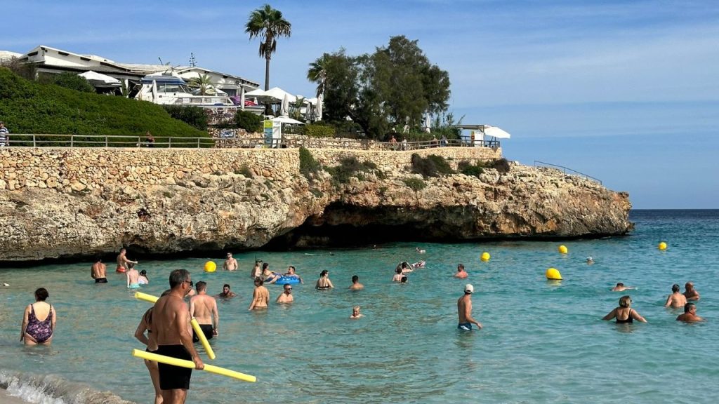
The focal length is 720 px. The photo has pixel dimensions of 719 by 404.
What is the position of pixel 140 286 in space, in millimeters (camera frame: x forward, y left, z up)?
(24078, 7296, -2822)

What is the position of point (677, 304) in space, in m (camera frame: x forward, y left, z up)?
(20.92, -9.23, -2.96)

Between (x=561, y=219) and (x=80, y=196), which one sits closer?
(x=80, y=196)

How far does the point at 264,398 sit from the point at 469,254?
26.0 metres

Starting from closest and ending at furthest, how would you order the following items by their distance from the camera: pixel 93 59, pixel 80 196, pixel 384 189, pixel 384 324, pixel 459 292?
pixel 384 324
pixel 459 292
pixel 80 196
pixel 384 189
pixel 93 59

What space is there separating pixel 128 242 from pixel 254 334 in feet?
52.2

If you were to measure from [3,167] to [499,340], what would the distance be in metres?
21.0

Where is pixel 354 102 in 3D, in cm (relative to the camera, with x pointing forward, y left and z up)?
(5175, 38, 717)

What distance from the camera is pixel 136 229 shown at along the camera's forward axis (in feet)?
100

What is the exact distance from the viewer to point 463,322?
17234mm

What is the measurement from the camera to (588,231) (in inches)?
1858

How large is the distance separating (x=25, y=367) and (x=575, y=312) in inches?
563

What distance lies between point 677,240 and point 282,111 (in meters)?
31.8

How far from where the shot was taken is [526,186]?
145 feet

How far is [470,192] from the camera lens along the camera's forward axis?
42562mm

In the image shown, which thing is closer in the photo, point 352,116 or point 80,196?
point 80,196

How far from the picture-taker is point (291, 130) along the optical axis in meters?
49.4

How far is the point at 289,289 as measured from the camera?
2117 cm

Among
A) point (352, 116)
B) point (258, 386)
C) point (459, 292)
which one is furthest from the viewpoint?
point (352, 116)

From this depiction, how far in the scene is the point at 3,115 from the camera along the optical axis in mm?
37719

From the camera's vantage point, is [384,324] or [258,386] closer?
[258,386]

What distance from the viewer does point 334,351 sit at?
50.0ft

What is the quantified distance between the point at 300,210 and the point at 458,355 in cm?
2240
